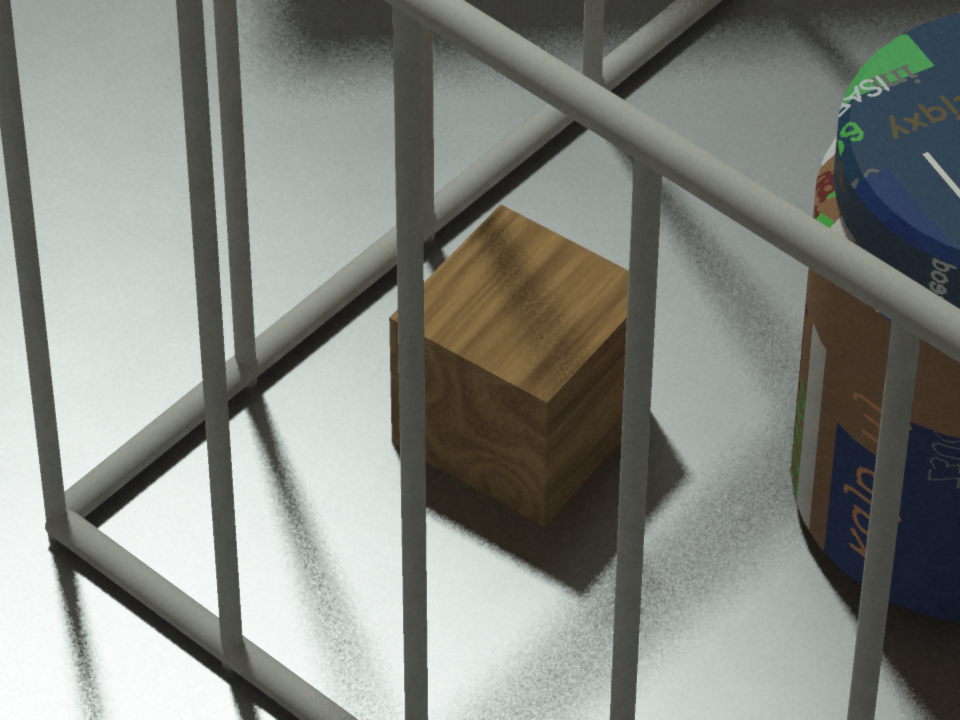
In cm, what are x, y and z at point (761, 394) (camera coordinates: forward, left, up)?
(85.4, -5.6, -0.7)

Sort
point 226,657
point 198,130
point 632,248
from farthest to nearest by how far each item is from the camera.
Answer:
point 226,657
point 198,130
point 632,248

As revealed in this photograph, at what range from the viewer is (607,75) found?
2.965 ft

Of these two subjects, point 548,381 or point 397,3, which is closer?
point 397,3

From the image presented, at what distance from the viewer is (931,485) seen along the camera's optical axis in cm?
78.2

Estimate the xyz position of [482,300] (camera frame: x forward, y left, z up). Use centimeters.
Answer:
(82.0, 0.0, 1.1)

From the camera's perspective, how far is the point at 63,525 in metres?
0.822

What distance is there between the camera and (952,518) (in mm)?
786

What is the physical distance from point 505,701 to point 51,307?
0.136 meters

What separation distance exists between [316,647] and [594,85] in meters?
0.222

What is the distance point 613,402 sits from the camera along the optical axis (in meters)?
0.832

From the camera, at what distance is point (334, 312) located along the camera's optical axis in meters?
0.863

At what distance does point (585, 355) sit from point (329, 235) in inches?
3.59

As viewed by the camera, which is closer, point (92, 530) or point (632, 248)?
point (632, 248)

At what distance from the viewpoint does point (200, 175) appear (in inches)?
27.80

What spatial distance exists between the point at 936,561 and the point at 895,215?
8.1 centimetres

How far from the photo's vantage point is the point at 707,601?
81.9 centimetres
